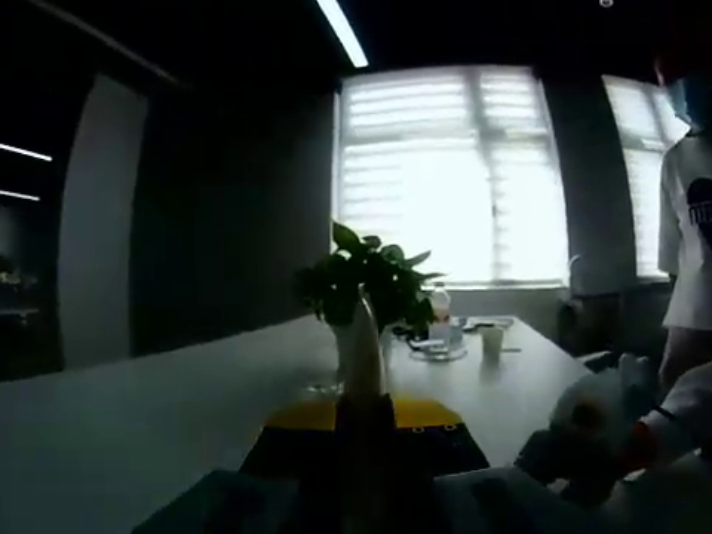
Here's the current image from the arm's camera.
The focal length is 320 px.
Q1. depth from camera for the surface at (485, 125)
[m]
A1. 2.17 metres

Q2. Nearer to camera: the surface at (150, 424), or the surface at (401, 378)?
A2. the surface at (150, 424)

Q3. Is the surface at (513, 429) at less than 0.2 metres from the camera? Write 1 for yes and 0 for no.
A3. 0

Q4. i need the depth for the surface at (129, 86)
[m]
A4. 1.90 metres

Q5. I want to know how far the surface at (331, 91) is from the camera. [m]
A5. 2.41 metres

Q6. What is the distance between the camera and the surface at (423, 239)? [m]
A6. 2.28 metres

